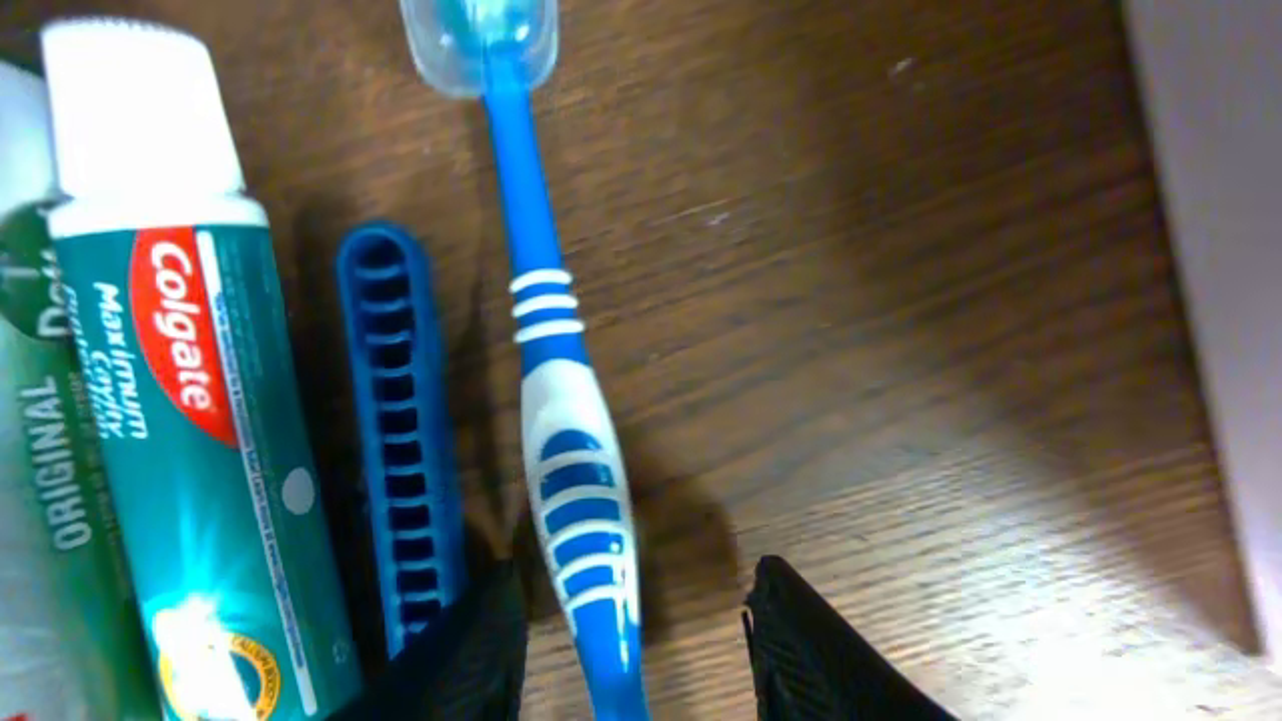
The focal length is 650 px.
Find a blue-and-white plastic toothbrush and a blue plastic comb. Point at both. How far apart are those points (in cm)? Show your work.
Blue-and-white plastic toothbrush: pixel (551, 381), depth ≈ 8.6 cm
Blue plastic comb: pixel (391, 451), depth ≈ 9.0 cm
Difference across the image ≈ 2.5 cm
Depth difference = 9.0 - 8.6 = 0.4 cm
Straight-line distance = √(difference across the image² + depth difference²) = √(2.5² + 0.4²) = 2.5 cm
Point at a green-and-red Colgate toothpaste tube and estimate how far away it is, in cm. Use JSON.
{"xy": [173, 401], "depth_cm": 7.4}
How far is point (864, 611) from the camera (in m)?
0.10
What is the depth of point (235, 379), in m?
0.08
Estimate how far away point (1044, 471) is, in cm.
10.5
